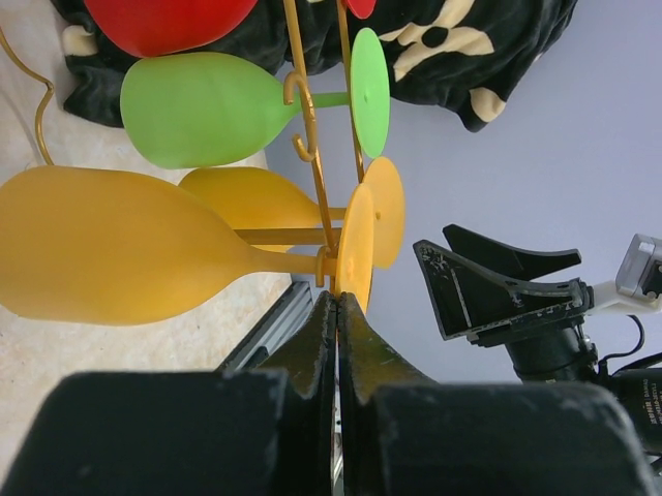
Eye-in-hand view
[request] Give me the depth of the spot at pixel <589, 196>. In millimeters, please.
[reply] 647 millimeters
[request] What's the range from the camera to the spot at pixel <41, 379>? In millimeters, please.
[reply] 392 millimeters
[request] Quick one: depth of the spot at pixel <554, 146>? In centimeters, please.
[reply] 63.3 centimeters
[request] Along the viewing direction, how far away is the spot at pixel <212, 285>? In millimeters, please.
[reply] 188 millimeters
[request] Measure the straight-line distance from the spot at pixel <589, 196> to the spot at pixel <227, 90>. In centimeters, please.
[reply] 61.7 centimeters
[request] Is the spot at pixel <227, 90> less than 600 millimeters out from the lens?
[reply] yep
